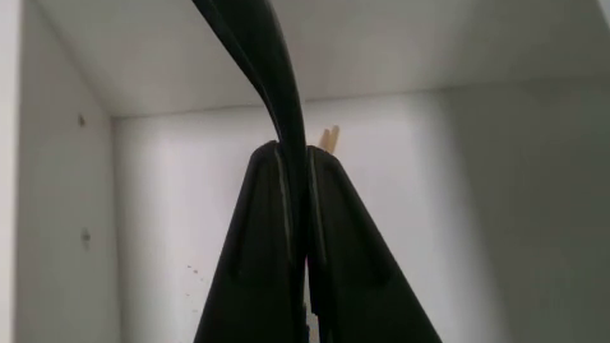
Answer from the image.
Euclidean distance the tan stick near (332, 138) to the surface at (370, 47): 7 cm.
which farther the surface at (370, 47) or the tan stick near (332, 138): The tan stick near (332, 138).
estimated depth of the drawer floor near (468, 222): 31 cm.
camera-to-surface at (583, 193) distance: 33 cm.
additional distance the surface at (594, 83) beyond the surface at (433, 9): 13 cm.
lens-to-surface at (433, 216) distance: 30 cm.
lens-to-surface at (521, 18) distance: 25 cm.
